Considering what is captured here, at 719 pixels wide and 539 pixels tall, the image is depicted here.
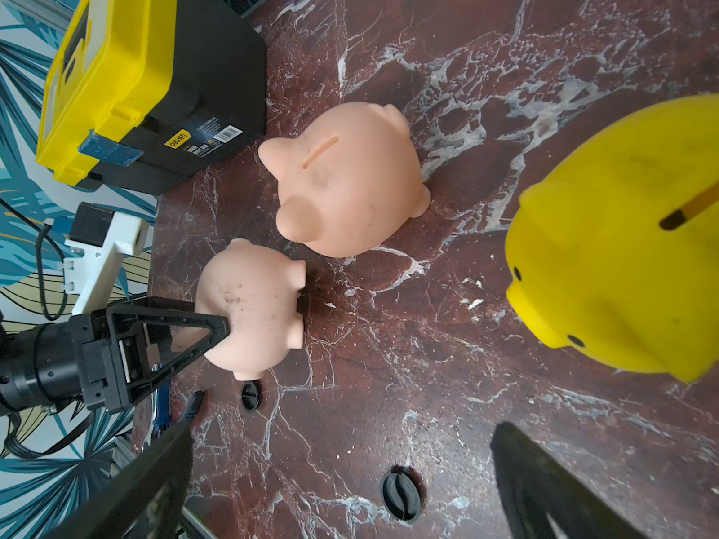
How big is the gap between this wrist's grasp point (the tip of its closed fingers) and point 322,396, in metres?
0.234

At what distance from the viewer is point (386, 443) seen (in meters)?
0.272

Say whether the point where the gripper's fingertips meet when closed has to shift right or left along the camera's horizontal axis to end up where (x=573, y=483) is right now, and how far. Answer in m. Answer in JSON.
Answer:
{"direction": "right", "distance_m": 0.054}

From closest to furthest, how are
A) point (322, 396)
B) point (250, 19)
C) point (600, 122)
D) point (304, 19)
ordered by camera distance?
1. point (600, 122)
2. point (322, 396)
3. point (304, 19)
4. point (250, 19)

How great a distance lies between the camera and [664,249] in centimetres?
11.3

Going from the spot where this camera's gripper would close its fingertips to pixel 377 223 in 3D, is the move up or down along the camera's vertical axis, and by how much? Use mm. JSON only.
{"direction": "up", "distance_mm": 81}

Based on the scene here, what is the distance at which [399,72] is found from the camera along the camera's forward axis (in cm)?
29.7

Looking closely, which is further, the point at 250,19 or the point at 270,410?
the point at 250,19

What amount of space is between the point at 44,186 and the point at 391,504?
0.706m

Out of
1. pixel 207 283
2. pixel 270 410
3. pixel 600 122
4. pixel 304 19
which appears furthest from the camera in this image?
pixel 304 19

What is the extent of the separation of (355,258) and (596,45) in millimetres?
229

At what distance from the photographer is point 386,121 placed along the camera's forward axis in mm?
207

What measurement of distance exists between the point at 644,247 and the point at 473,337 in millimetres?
137

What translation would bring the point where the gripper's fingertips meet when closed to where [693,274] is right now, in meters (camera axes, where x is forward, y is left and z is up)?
(0.014, -0.118, 0.048)

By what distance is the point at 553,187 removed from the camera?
129mm

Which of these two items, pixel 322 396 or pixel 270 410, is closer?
pixel 322 396

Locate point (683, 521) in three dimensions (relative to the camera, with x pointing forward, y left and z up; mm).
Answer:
(176, -172, -125)

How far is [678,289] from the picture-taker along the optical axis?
0.365ft

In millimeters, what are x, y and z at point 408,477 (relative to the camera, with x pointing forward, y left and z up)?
(255, -39, -159)

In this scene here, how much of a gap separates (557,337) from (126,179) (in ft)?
1.998

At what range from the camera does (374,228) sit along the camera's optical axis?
22.5 cm

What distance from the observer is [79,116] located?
331mm

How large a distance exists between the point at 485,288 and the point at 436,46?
0.683 ft

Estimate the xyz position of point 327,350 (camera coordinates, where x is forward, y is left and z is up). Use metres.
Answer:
(0.317, 0.035, -0.078)

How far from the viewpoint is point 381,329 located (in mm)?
284

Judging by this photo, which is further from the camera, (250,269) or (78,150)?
(78,150)

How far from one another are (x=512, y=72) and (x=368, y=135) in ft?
0.433
